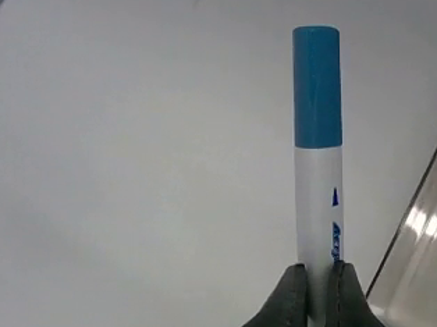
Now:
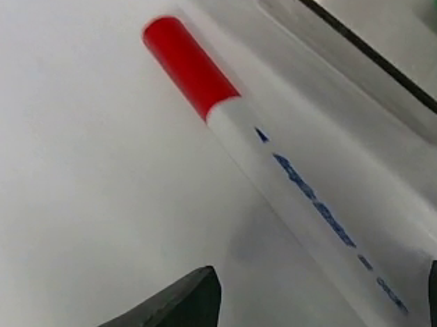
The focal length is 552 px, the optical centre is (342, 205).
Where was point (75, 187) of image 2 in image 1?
out of view
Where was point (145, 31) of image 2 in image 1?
out of view
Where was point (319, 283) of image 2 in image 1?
out of view
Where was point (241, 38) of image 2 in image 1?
out of view
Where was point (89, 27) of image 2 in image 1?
out of view
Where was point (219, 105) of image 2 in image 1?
out of view
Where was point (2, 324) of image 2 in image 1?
out of view
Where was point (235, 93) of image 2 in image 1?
out of view
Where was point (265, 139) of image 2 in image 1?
out of view
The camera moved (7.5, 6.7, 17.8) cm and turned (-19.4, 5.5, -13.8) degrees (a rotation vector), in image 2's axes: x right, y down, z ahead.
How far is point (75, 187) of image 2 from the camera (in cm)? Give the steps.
In image 1: out of view, so can't triangulate
Depth by eye ~ 16.4 cm
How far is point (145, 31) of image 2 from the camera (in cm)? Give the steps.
In image 1: out of view, so can't triangulate
Depth by eye ~ 15.4 cm
